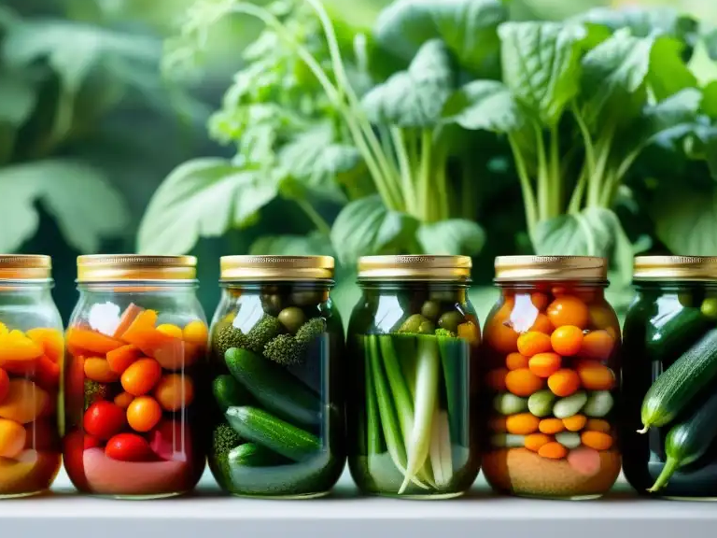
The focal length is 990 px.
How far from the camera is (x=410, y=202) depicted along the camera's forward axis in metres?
1.27

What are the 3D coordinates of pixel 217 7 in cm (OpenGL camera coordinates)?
(-19, 35, -133)

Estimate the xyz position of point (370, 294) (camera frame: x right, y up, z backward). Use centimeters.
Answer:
(1, -2, -83)

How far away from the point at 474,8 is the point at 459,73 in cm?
10

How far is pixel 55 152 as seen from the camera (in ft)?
4.52

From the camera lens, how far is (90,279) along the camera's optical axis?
80cm

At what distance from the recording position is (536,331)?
781mm

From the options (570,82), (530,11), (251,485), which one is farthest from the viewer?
(530,11)

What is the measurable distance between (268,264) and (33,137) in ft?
2.39

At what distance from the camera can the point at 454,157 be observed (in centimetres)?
131

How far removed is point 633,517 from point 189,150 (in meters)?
0.86

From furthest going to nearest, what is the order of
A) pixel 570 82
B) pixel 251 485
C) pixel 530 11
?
pixel 530 11 > pixel 570 82 > pixel 251 485

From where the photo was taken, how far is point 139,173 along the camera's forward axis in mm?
1371

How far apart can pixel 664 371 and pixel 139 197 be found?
2.69 feet

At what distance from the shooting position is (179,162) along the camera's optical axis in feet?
4.50

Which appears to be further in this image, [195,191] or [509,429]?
[195,191]

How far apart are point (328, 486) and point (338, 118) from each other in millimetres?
633

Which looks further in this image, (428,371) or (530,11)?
(530,11)

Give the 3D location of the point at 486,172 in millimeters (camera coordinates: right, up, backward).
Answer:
(170, 128, -1317)

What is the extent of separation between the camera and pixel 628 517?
2.30ft

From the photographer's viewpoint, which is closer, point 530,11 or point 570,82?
point 570,82

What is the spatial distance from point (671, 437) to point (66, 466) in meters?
0.49

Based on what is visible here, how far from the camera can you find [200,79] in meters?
1.37
